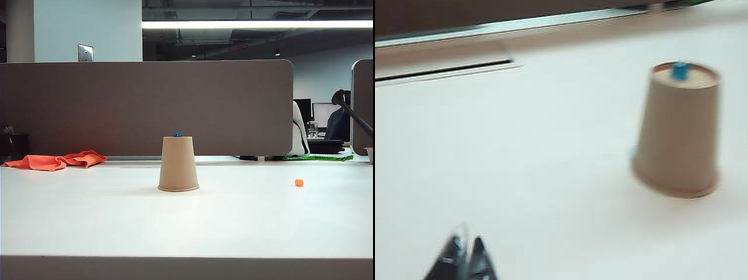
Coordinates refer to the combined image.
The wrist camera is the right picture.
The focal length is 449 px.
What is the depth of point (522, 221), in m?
0.344
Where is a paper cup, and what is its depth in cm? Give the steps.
Position in the image: (678, 129)
Opposite edges: (673, 196), (682, 63)
Size in pixels = √((682 - 673)² + (196 - 63)²) = 133 px
Actual size ≈ 10.7 cm
Distance = focal length × actual size / size in pixels = 449 × 10.7 / 133 = 36.1 cm
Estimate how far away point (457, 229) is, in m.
0.339
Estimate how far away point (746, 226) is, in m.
0.332
